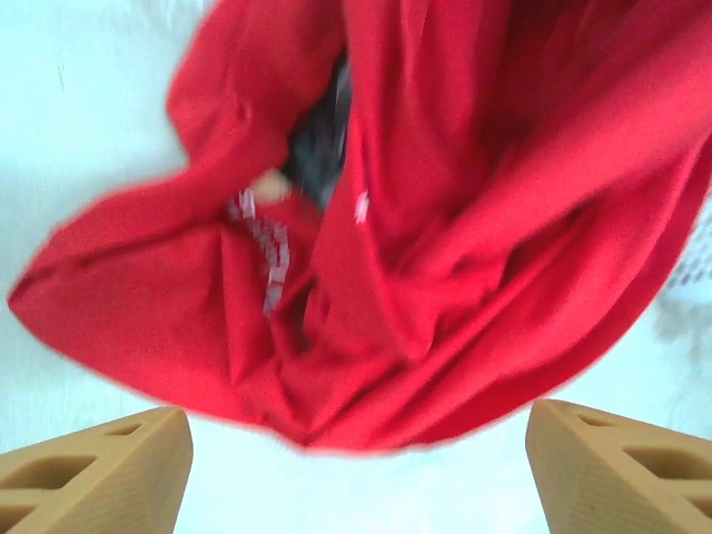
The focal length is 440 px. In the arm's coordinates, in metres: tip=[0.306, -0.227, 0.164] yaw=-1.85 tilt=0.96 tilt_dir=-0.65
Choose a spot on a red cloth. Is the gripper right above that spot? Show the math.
Red cloth: at (510, 216)
Where the gripper would land: (218, 439)
Error right in the picture ≈ 0.050 m
Error up in the picture ≈ 0.061 m
Picture right, in the arm's axes = (cos(yaw), sin(yaw)) = (cos(-1.85), sin(-1.85)) = (-0.276, -0.961)
Picture up, in the arm's axes = (-sin(yaw), cos(yaw)) = (0.961, -0.276)
Move = error right × picture right + error up × picture up = 0.050 × (-0.276, -0.961) + 0.061 × (0.961, -0.276) = (0.045, -0.065) m
Goal = tip + move = (0.306, -0.227) + (0.045, -0.065) = (0.351, -0.292) m
Distance to move = √(0.045² + (-0.065)²) = 0.079 m
Lined up (within 0.02 m)? 0.079 ≥ 0.02, so no
